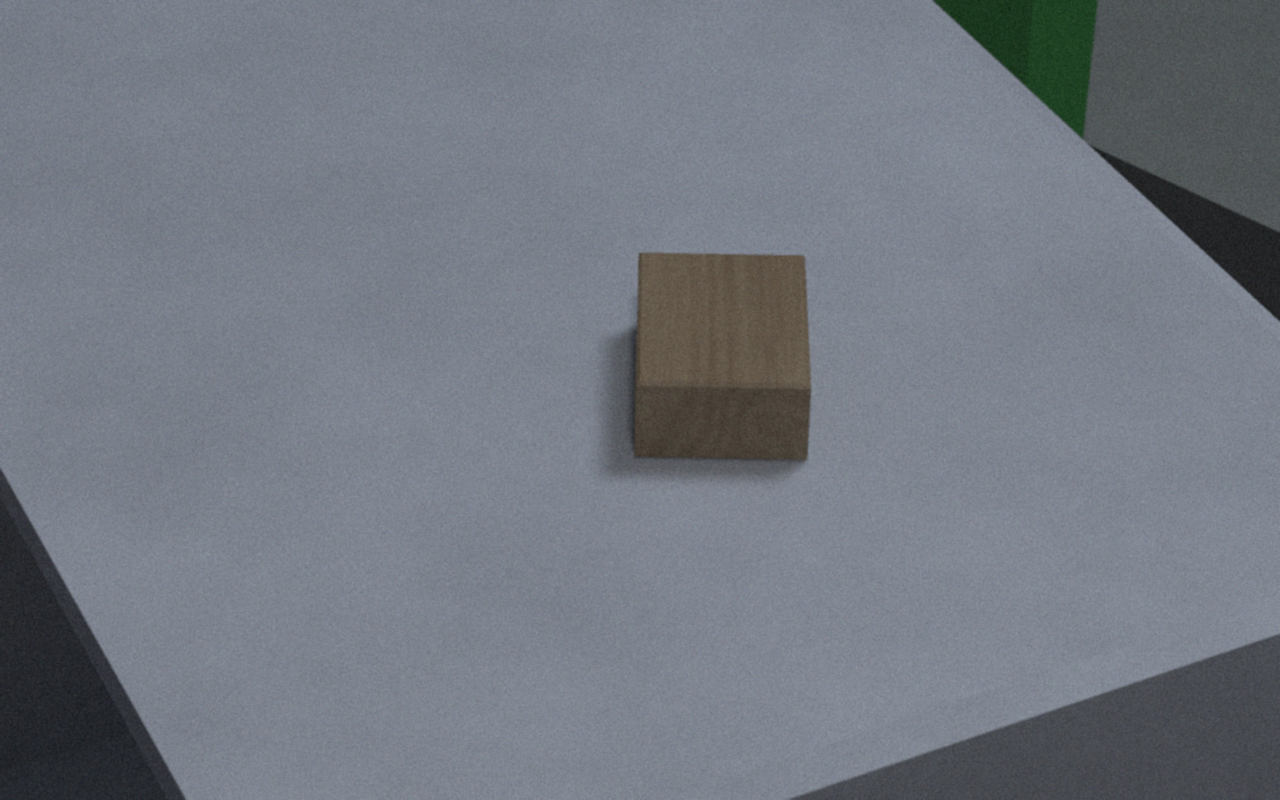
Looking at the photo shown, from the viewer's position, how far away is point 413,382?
70.4cm

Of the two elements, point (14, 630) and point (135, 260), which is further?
point (14, 630)

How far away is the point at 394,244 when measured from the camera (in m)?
0.743

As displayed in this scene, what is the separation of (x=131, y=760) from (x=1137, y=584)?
389 mm

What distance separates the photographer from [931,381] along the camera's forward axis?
707 mm

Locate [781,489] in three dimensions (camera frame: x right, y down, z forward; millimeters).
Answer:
(27, 17, 678)

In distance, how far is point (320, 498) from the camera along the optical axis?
2.212ft

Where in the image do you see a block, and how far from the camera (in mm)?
(722, 356), 681 mm

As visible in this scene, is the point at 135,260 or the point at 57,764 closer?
the point at 135,260

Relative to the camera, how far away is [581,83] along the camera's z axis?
795 mm

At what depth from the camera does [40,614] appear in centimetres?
93.3

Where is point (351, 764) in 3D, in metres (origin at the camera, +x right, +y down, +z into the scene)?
(-0.050, 0.064, 0.615)

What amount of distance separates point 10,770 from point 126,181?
25.4 centimetres

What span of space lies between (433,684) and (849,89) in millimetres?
220

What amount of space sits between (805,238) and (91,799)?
308mm

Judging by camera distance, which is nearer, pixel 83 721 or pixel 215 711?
pixel 215 711

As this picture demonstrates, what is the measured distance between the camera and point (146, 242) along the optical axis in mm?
742

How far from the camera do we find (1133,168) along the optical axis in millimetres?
1227
